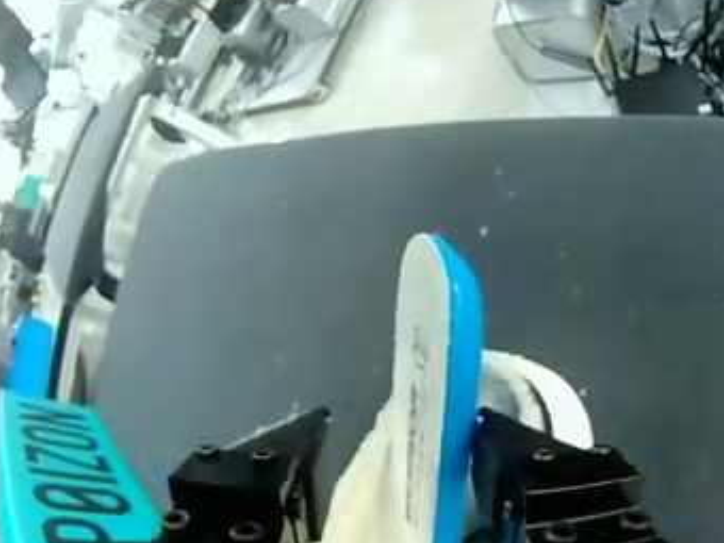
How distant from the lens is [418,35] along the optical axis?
146.6 cm

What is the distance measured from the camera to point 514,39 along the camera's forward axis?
83.0cm

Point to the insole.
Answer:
(437, 414)

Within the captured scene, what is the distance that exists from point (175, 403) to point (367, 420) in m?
0.239

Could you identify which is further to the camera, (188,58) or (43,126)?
(43,126)

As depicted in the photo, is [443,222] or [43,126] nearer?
[443,222]

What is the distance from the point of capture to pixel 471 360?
10.1cm

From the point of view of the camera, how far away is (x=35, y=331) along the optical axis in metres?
1.101

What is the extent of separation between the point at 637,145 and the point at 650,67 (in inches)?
33.36

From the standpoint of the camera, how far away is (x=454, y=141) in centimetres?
24.7

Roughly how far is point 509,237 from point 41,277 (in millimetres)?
2036

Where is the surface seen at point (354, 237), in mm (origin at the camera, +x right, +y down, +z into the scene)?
(-5, -21, 279)

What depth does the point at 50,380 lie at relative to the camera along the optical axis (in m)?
1.086

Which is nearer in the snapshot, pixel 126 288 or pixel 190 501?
pixel 190 501

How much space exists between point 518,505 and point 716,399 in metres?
0.111

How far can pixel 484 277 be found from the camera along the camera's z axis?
0.688 ft

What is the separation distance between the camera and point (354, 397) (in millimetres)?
243

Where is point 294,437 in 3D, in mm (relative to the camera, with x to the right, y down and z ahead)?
(-16, 38, 99)
